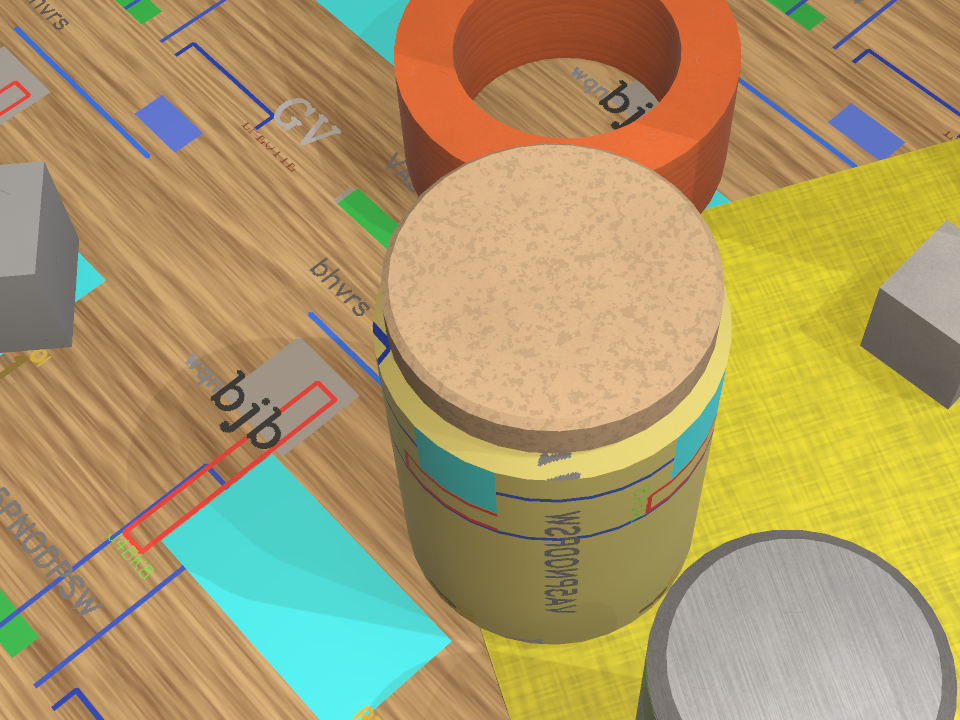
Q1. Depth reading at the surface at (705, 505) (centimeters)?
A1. About 48.5 centimeters.

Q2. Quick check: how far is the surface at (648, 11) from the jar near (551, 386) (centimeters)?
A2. About 22.8 centimeters.

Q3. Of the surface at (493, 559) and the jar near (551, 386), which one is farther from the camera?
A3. The surface at (493, 559).

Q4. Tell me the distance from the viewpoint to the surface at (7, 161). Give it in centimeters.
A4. About 56.6 centimeters.

